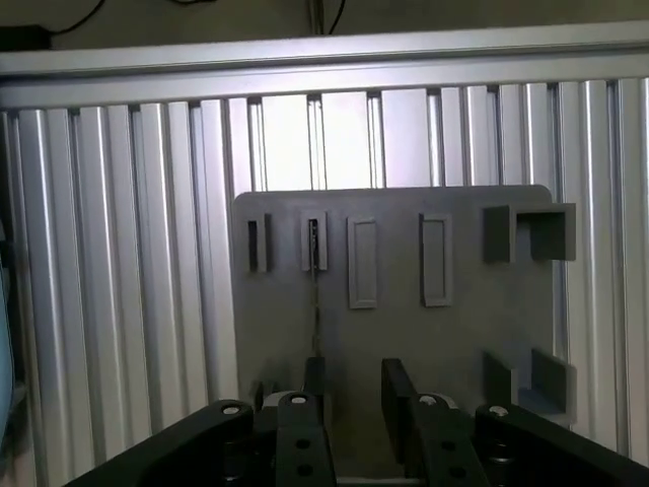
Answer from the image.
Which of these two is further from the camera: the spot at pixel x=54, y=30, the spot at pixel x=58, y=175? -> The spot at pixel x=54, y=30
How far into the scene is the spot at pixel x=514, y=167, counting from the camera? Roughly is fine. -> 0.27 m
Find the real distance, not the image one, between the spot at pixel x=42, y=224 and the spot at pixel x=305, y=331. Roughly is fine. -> 0.19 m
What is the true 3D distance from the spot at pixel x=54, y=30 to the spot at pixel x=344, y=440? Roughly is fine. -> 1.35 m
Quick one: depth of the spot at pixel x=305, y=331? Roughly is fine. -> 0.26 m
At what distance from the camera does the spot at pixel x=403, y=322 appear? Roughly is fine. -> 0.26 m
